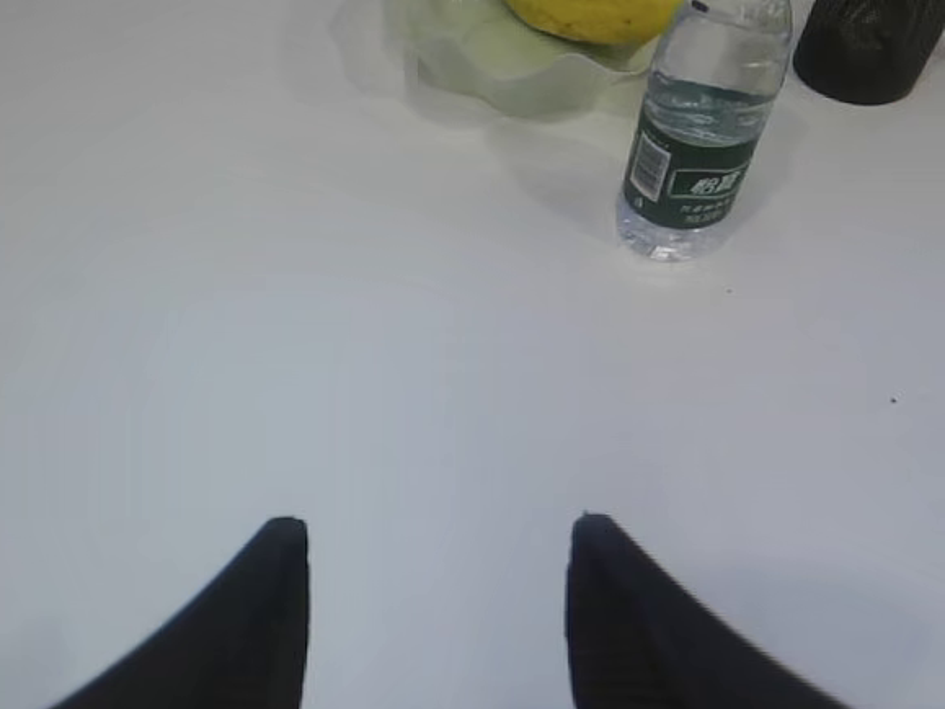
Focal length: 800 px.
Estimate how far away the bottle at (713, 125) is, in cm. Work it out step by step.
Real size ≈ 5.6 cm
Endpoints: (641, 107), (758, 137)
Size in pixels = √((758 − 641)² + (137 − 107)²) = 121 px
Depth = focal length × real size / size in pixels = 800 × 5.6 / 121 = 37.0 cm
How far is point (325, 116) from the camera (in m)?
0.53
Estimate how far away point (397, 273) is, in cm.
45.2
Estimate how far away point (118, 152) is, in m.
0.52
